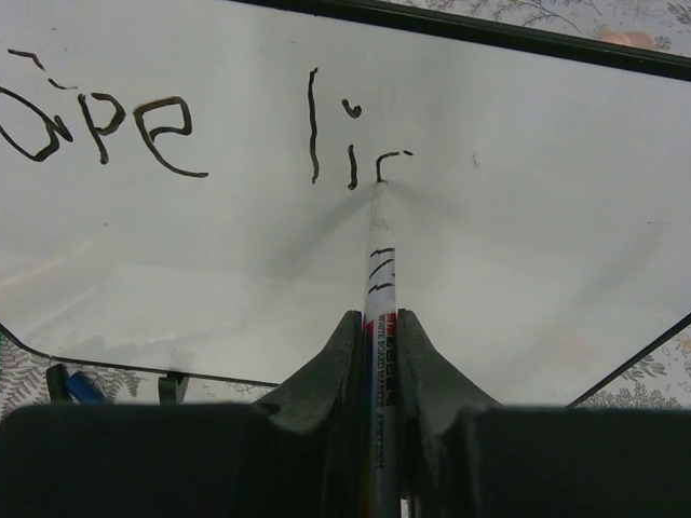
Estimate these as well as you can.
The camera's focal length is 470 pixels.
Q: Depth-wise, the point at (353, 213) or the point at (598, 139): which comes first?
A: point at (598, 139)
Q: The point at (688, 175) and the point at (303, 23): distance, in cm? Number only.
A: 14.3
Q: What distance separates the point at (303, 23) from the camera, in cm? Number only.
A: 13.9
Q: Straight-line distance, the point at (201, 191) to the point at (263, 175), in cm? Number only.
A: 3.1
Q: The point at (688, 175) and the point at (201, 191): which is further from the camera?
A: point at (201, 191)
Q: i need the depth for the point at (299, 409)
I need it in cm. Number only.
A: 7.2
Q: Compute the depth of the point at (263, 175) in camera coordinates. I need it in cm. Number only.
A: 18.9
